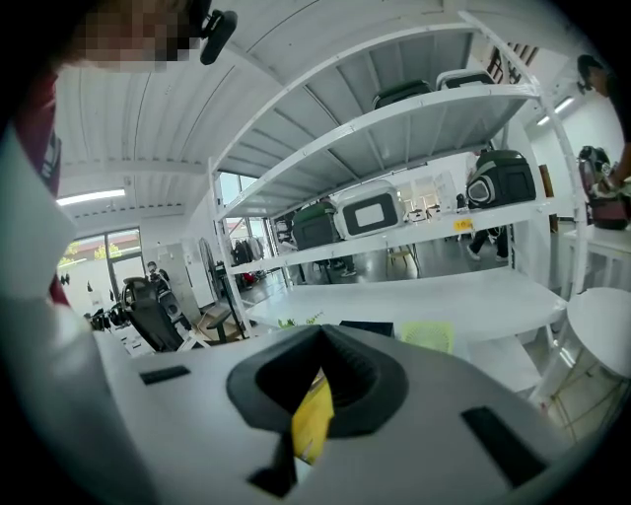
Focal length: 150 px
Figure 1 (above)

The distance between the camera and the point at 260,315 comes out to 93 cm.
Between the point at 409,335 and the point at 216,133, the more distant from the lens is the point at 216,133.
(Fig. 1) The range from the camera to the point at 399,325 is 55 cm.
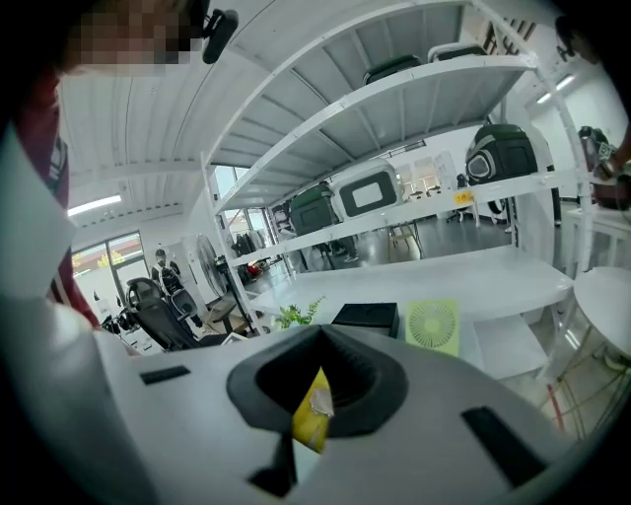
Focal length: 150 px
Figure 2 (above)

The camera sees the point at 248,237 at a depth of 447 cm.
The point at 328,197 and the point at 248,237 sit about 439 cm from each other.
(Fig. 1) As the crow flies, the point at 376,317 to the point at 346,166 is 82 cm.
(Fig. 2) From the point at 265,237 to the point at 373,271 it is 488 cm.
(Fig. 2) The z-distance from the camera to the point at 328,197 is 76 cm.
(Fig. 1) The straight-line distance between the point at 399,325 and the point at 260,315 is 85 cm.
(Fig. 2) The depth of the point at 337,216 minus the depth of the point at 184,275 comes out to -186 cm.
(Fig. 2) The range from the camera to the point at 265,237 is 525 cm.
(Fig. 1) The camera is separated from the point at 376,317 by 66 cm.
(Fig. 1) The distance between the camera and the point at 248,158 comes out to 104 cm.
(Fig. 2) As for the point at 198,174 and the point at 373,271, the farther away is the point at 198,174.
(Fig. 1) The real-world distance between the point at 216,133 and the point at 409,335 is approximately 281 cm.
